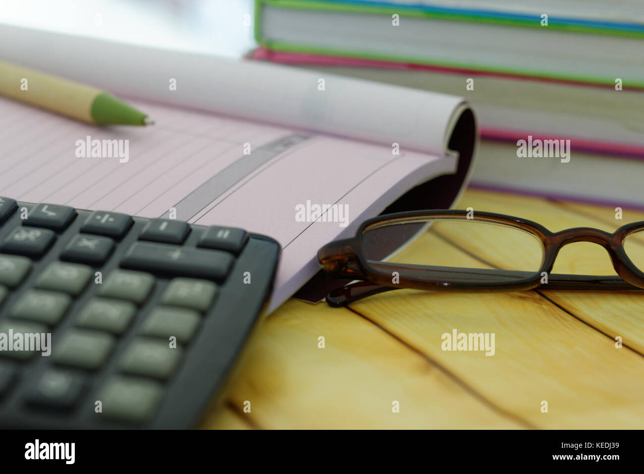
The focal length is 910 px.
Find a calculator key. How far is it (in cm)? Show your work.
Location: (178, 261)
Edges: (125, 255), (231, 265)
Size in pixels = sqrt((231 - 125)^2 + (265 - 255)^2) = 106 px
Real size ≈ 2.7 cm
Depth = focal length * real size / size in pixels = 910 * 2.7 / 106 = 23.2 cm
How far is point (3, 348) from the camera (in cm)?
20.8
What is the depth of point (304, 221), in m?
0.27
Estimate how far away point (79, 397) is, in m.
0.20
